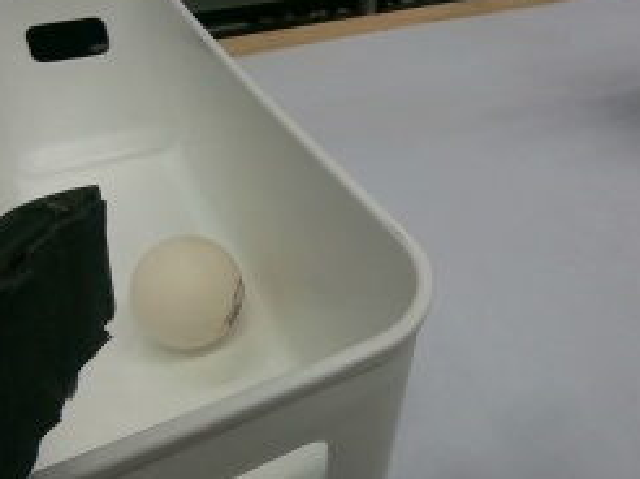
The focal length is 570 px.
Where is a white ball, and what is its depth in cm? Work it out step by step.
Location: (188, 282)
Edge pixels: (131, 292), (243, 292)
Size in the image = 243 - 131 = 112 px
True size ≈ 3.8 cm
Distance = focal length × true size / size in the image = 570 × 3.8 / 112 = 19.3 cm
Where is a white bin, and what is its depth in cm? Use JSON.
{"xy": [253, 417], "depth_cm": 8.7}
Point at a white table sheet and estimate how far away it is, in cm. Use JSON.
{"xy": [532, 126], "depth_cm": 36.2}
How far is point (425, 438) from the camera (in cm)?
18.6
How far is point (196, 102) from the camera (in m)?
0.255
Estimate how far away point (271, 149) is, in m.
0.176
